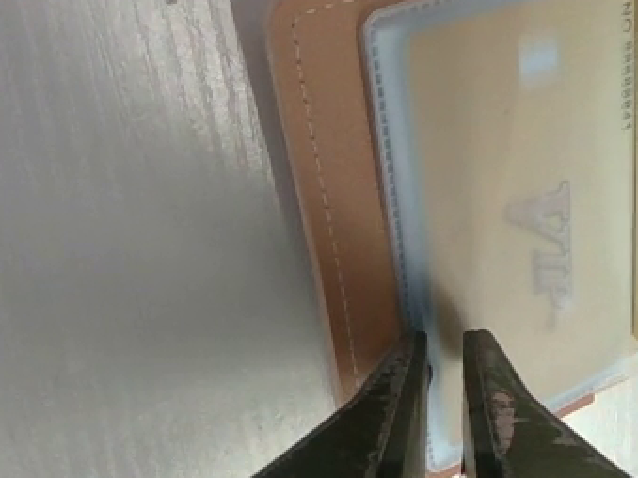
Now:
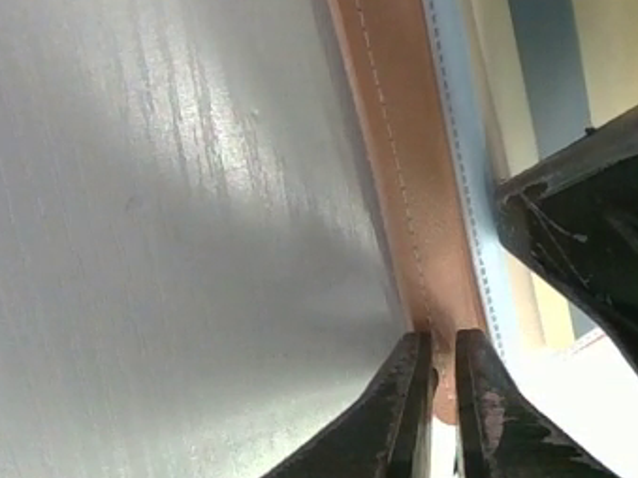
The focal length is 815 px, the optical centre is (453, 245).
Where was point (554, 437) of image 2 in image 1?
on the gripper
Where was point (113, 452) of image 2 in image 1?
out of view
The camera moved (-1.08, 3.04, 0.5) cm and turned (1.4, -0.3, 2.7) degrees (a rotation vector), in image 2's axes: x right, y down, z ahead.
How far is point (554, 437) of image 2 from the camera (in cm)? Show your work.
Match in image 1: it moves with the camera, so can't triangulate
Depth by eye ≈ 9.3 cm
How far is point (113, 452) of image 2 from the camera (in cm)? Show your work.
Match in image 1: out of view, so can't triangulate
Depth by eye ≈ 12.5 cm
